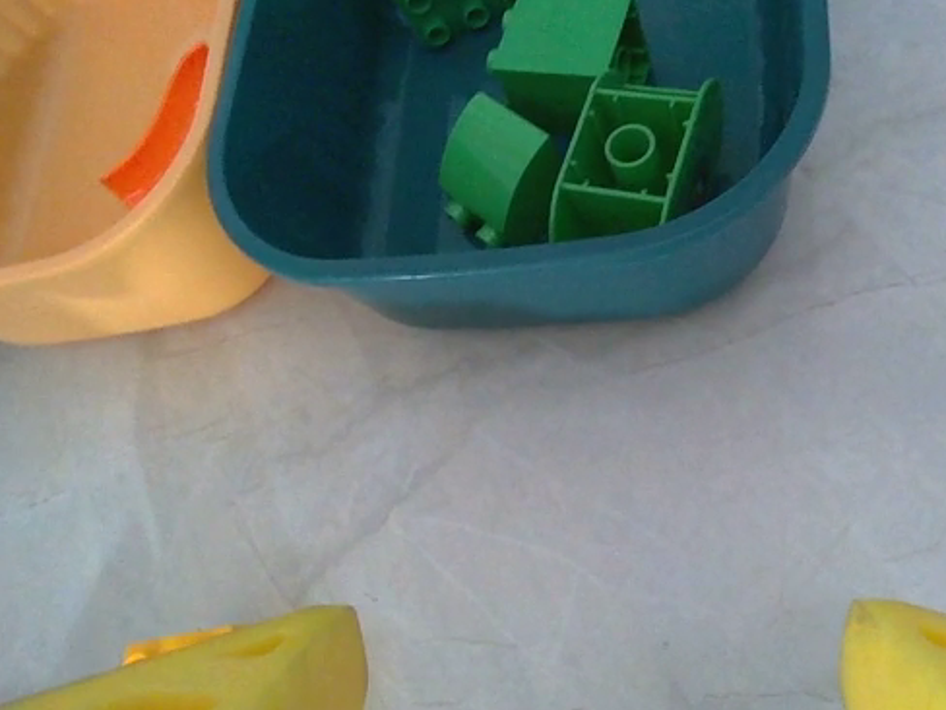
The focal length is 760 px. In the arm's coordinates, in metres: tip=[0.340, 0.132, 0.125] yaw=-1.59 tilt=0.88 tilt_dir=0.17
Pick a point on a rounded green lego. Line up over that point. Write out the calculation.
Rounded green lego: pixel (501, 160)
Spot straight below the gripper: (702, 661)
Gap right in the picture ≈ -0.047 m
Gap up in the picture ≈ 0.137 m
Picture right, in the arm's axes = (cos(yaw), sin(yaw)) = (cos(-1.59), sin(-1.59)) = (-0.019, -1.000)
Picture up, in the arm's axes = (-sin(yaw), cos(yaw)) = (1.000, -0.019)
Move = gap right × picture right + gap up × picture up = -0.047 × (-0.019, -1.000) + 0.137 × (1.000, -0.019) = (0.138, 0.044) m
Goal = tip + move = (0.340, 0.132) + (0.138, 0.044) = (0.478, 0.176) m
Distance to move = √(0.138² + 0.044²) = 0.145 m
Lined up before moving (within 0.02 m)? 0.145 ≥ 0.02, so no
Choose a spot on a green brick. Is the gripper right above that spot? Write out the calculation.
Green brick: pixel (565, 37)
Spot straight below the gripper: (702, 661)
Gap right in the picture ≈ -0.025 m
Gap up in the picture ≈ 0.176 m
Picture right, in the arm's axes = (cos(yaw), sin(yaw)) = (cos(-1.59), sin(-1.59)) = (-0.019, -1.000)
Picture up, in the arm's axes = (-sin(yaw), cos(yaw)) = (1.000, -0.019)
Move = gap right × picture right + gap up × picture up = -0.025 × (-0.019, -1.000) + 0.176 × (1.000, -0.019) = (0.176, 0.022) m
Goal = tip + move = (0.340, 0.132) + (0.176, 0.022) = (0.516, 0.154) m
Distance to move = √(0.176² + 0.022²) = 0.177 m
Lined up (within 0.02 m)? 0.177 ≥ 0.02, so no
